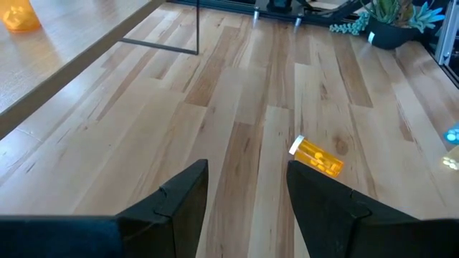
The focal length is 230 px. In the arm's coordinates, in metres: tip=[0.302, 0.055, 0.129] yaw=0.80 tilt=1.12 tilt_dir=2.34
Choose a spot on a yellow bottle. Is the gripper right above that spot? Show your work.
Yellow bottle: at (310, 154)
Going straight down, the gripper lands: below the picture
Gap right in the picture ≈ 0.099 m
Gap up in the picture ≈ 0.122 m
Picture right, in the arm's axes = (cos(yaw), sin(yaw)) = (cos(0.80), sin(0.80)) = (0.697, 0.717)
Picture up, in the arm's axes = (-sin(yaw), cos(yaw)) = (-0.717, 0.697)
Move = gap right × picture right + gap up × picture up = 0.099 × (0.697, 0.717) + 0.122 × (-0.717, 0.697) = (-0.018, 0.156) m
New position = tip + move = (0.302, 0.055) + (-0.018, 0.156) = (0.284, 0.211) m
Length of the move = √((-0.018)² + 0.156²) = 0.157 m
Lined up (within 0.02 m)? 0.157 ≥ 0.02, so no
